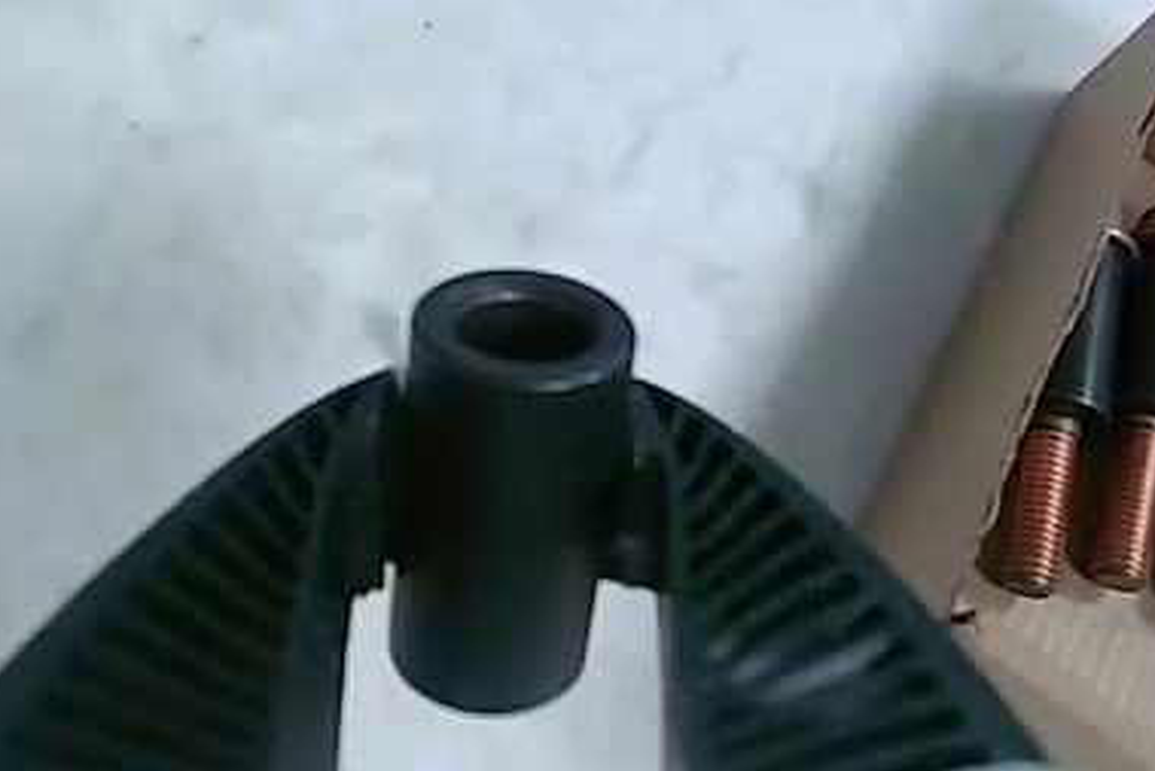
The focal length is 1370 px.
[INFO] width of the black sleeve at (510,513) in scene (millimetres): 23
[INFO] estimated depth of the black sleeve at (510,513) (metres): 0.12
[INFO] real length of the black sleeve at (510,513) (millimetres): 42
